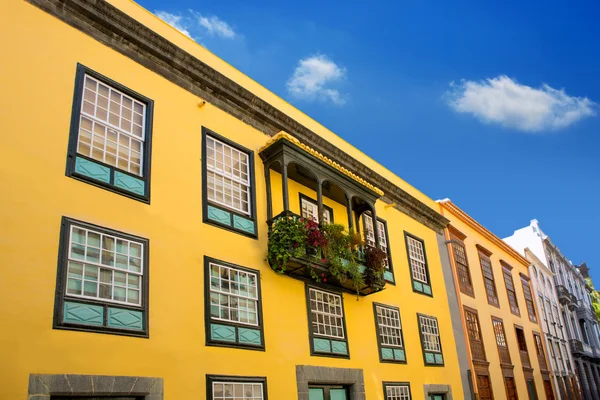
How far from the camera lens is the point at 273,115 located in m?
14.2

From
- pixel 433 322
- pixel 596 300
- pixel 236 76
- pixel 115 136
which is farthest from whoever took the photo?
pixel 596 300

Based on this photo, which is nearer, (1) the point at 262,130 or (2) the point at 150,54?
(2) the point at 150,54

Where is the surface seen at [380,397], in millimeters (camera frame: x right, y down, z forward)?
(2064, 5063, 14055)

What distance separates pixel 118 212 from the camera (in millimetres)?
9523

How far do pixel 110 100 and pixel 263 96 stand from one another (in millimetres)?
4818

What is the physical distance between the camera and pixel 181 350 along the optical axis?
9562 millimetres

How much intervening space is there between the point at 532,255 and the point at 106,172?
92.0ft

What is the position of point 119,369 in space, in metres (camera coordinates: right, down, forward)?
(-2.79, 2.62, 8.48)

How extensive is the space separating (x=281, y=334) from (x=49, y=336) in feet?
17.1

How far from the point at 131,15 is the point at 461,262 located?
15.9m

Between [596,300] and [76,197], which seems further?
[596,300]

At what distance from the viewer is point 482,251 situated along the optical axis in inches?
969

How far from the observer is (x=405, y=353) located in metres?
15.8

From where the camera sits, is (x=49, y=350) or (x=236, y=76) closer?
(x=49, y=350)

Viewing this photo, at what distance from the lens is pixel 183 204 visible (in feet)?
35.5

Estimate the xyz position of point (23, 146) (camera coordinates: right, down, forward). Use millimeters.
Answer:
(-4315, -835, 8555)

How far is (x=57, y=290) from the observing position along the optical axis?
812 cm

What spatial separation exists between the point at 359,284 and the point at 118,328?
6696 mm

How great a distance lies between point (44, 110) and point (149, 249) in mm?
2905

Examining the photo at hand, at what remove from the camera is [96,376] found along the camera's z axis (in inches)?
320

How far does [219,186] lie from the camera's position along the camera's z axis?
12016mm

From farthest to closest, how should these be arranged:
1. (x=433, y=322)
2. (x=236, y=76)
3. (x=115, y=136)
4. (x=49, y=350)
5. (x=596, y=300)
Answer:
(x=596, y=300) > (x=433, y=322) > (x=236, y=76) > (x=115, y=136) > (x=49, y=350)
